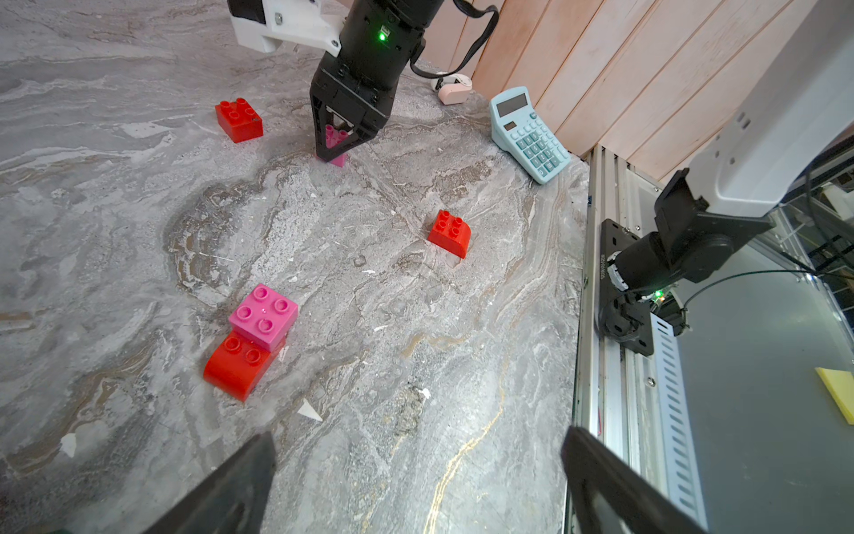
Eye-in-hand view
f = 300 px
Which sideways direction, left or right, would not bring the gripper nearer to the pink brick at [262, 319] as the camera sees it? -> right
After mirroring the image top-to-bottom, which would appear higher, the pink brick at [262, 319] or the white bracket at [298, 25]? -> the pink brick
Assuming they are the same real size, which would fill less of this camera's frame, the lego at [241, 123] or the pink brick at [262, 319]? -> the lego
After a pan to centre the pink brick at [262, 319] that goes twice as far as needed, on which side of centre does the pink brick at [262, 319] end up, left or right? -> right
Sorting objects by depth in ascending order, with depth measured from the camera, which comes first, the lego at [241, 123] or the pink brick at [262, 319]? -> the pink brick
